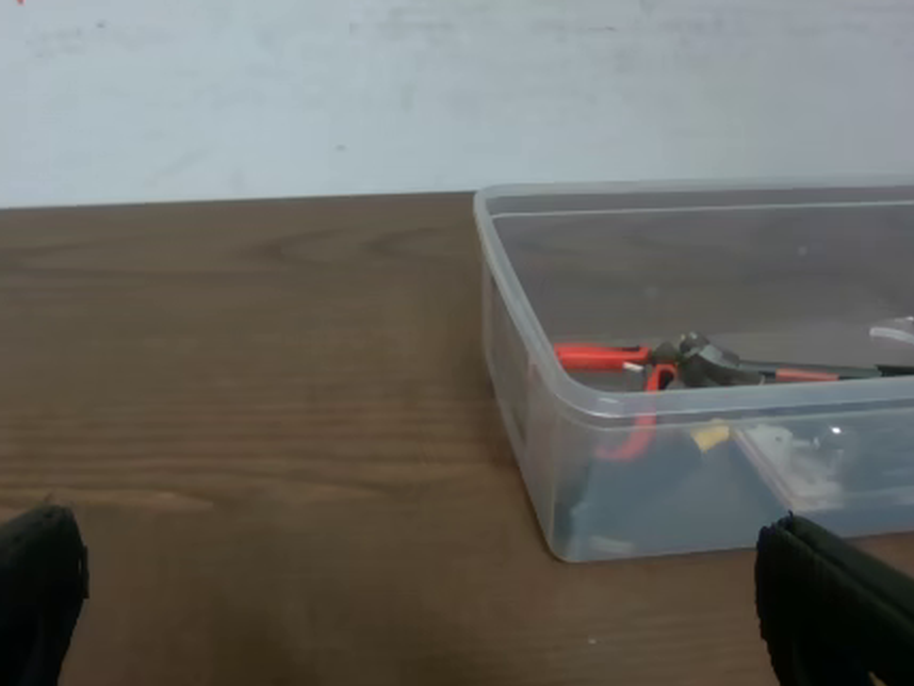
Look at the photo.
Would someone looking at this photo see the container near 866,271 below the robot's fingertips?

No

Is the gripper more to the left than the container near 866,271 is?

Yes

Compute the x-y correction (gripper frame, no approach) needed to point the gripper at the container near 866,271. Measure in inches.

11.1 right; 3.9 down

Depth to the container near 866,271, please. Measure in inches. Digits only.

17.1

